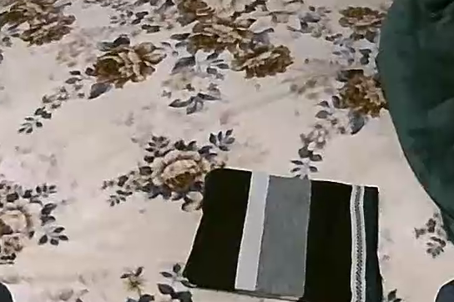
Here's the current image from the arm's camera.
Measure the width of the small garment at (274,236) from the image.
approx. 29.1 cm
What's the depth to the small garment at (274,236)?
approx. 80.3 cm
